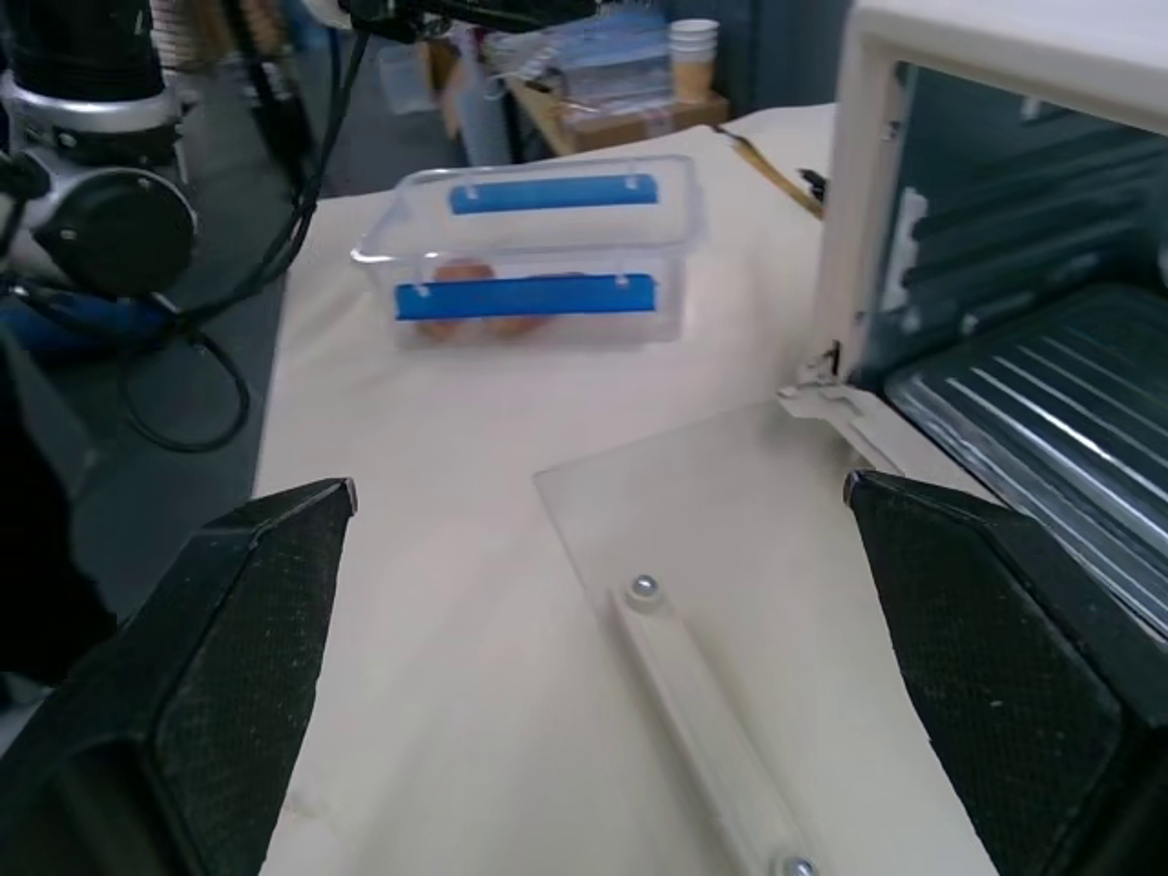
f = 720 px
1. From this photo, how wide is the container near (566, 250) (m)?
About 0.181 m.
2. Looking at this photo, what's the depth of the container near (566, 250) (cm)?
About 38.9 cm.
